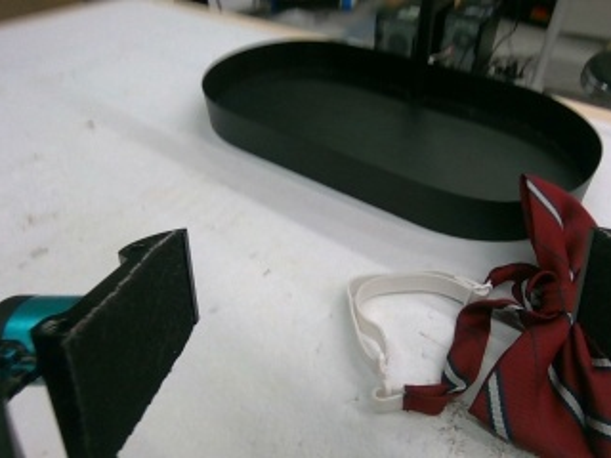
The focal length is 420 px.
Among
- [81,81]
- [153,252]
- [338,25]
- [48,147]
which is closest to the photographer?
[153,252]

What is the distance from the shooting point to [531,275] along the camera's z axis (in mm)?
192

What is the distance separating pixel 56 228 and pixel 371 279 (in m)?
0.19

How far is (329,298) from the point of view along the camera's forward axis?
20.6 cm

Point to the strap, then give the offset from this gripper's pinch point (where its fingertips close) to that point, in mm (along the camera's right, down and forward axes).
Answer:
(367, 325), offset (9, 36, 70)

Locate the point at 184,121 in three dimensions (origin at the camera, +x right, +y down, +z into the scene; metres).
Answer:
(-0.097, -0.087, 0.344)

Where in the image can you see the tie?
(529, 352)

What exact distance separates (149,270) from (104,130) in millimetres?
302

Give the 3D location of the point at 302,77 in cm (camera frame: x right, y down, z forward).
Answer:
(-0.2, -14.4, 39.5)

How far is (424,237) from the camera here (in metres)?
0.23

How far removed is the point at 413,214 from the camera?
0.24 meters

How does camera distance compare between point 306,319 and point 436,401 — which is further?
point 306,319

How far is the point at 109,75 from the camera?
416mm

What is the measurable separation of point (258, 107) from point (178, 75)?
0.353ft

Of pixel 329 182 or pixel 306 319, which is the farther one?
pixel 329 182

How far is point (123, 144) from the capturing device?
0.32 meters

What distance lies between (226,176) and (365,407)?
7.06 inches

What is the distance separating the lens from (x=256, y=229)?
9.67 inches

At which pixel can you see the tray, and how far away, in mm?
[337, 182], 264 mm

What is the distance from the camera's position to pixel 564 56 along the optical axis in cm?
209.1
